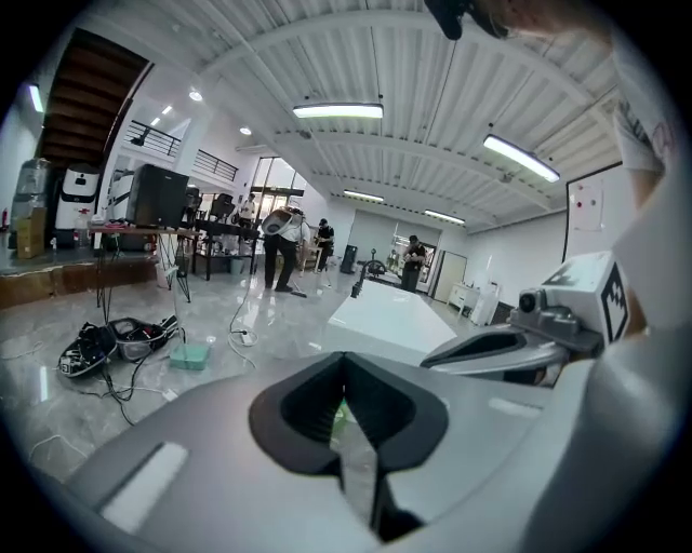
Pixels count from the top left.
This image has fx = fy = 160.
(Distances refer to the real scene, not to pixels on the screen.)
Question: What's the length of the vector from pixel (478, 196) to pixel (233, 281)?
Answer: 4.78 m

Question: Find the distance between pixel (216, 365) and the camera.
Answer: 0.78 m

Question: What is the direct line distance between pixel (425, 237) and pixel (469, 185)?
Answer: 1.78 m

Question: depth of pixel (237, 345)
Answer: 1.02 m

